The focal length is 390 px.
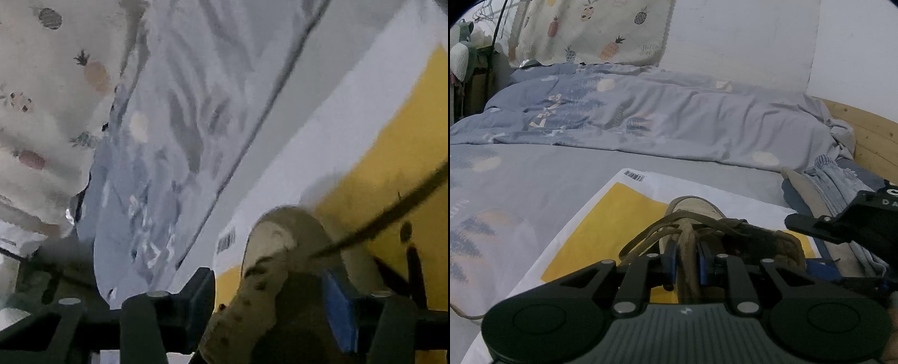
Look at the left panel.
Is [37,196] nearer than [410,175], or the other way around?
[410,175]

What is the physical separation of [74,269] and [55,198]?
354 mm

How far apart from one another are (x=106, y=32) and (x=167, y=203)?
2.400ft

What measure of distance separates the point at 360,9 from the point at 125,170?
83.1 centimetres

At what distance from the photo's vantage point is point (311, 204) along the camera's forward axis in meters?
0.324

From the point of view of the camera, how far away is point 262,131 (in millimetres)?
562

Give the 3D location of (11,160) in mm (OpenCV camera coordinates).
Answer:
(-911, -90, 1538)

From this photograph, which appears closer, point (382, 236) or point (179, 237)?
point (382, 236)

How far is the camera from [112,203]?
122.7cm

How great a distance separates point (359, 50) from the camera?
360mm

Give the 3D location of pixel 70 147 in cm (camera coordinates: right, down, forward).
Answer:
(-61.0, -13.5, 151.3)

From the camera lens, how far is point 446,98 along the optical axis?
7.30 inches

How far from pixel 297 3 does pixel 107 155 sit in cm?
102.3

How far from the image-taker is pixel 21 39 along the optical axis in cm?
127.4

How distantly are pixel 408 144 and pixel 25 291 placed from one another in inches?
70.21

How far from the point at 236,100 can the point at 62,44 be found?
89.6 cm

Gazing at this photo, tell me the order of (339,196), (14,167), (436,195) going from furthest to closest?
(14,167) → (339,196) → (436,195)

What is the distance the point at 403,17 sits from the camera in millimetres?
250

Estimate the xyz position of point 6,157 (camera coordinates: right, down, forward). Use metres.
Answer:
(-0.931, -0.103, 1.528)

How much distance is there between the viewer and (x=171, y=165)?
874mm

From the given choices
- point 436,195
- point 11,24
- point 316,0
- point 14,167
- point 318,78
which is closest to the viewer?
point 436,195

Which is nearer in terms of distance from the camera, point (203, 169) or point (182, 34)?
point (203, 169)

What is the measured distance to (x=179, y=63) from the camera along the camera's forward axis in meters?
0.850
